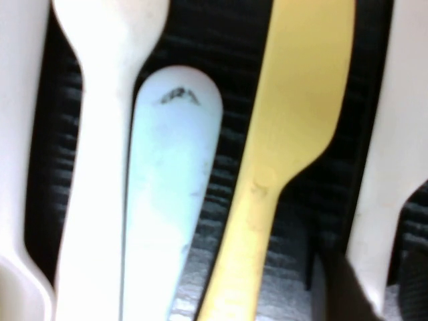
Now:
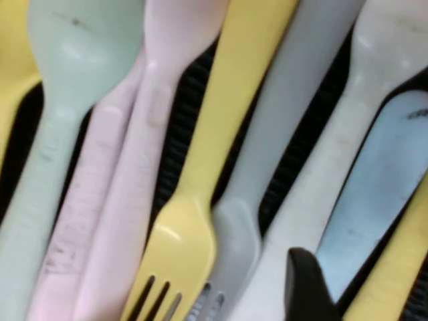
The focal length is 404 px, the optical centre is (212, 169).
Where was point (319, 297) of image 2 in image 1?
on the gripper
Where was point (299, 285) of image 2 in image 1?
on the gripper
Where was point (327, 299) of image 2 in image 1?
on the gripper
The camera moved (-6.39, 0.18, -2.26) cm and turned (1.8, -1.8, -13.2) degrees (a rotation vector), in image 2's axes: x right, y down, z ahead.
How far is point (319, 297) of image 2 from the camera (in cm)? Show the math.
Match in image 1: it moves with the camera, so can't triangulate
Depth by eye ~ 8.9 cm
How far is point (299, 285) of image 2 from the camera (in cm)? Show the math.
Match in image 1: it moves with the camera, so can't triangulate
Depth by eye ~ 9.4 cm
